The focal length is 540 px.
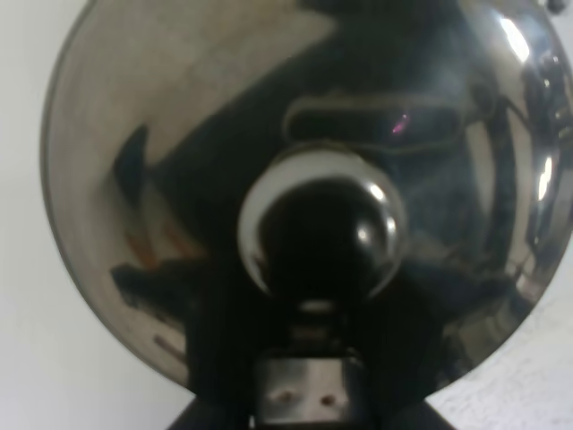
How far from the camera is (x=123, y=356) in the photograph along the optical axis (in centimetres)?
29.4

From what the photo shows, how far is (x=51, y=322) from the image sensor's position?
29.6 cm

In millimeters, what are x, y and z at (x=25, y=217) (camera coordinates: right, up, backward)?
(-142, 1, -294)

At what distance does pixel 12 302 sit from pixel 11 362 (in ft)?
0.109

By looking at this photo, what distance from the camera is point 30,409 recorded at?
300mm

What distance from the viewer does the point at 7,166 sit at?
29.3 centimetres

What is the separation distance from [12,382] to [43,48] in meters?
0.181

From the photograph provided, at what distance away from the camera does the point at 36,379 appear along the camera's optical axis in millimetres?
299

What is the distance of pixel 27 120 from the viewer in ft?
0.958

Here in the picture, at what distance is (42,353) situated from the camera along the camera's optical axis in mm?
298

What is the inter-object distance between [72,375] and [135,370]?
35 mm

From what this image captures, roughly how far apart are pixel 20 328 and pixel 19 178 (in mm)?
81

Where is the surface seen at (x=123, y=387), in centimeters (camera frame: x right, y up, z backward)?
(-9.0, -9.1, -29.4)

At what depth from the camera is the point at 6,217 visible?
0.964 feet

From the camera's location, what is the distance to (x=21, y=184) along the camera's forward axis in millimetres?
293

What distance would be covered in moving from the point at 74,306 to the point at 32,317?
0.024 m

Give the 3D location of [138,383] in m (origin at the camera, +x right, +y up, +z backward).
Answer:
(-0.082, -0.089, -0.293)

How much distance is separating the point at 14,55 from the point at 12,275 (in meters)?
0.118
